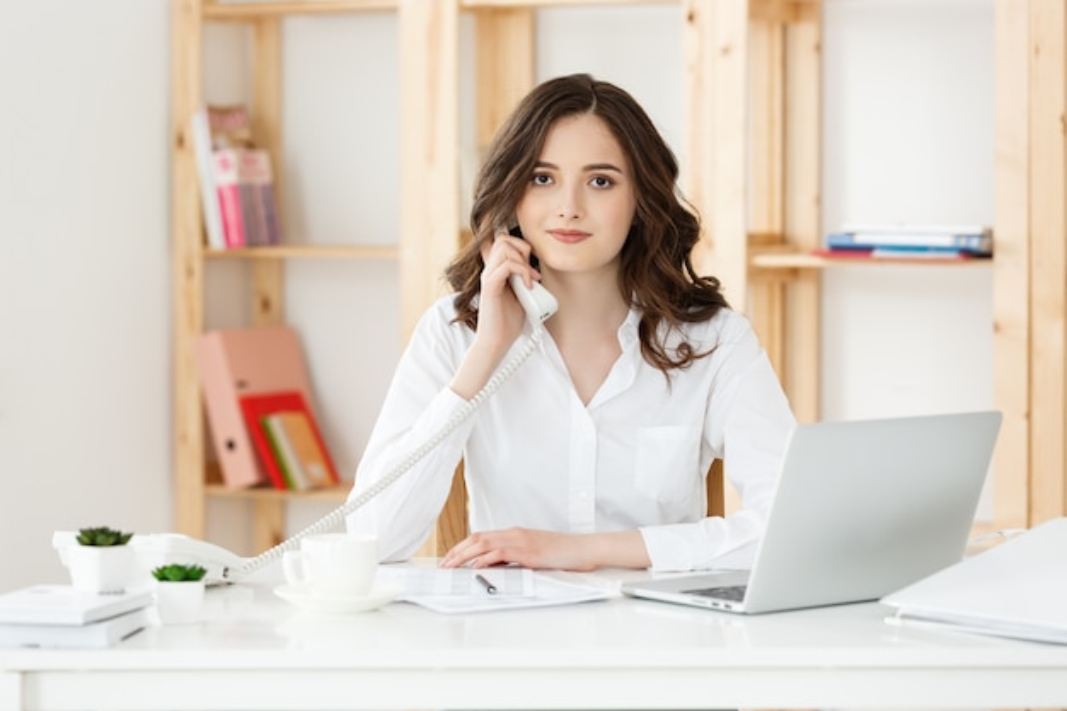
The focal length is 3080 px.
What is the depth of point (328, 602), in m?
3.484
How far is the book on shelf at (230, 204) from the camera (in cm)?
550.1
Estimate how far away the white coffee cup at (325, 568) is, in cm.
349.3
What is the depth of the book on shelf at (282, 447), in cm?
557.8
